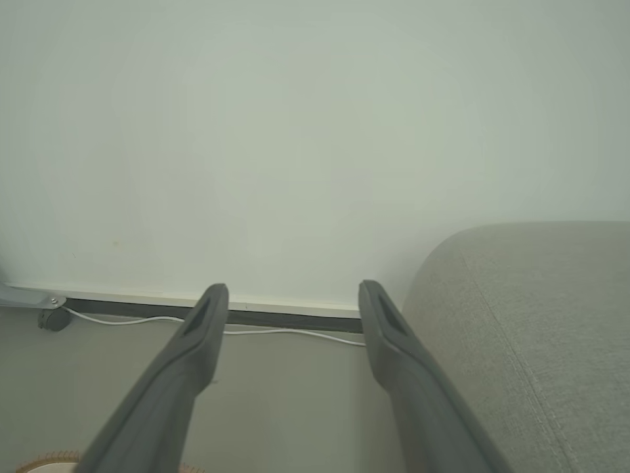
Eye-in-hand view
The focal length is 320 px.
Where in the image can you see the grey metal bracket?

<0, 292>

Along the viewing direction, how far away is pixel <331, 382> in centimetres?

From the lens, pixel <331, 382> is about 61.3 centimeters away.

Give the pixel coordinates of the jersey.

No jersey in view, so I can't say.

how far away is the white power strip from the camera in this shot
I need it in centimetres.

No white power strip in view, so I can't say.

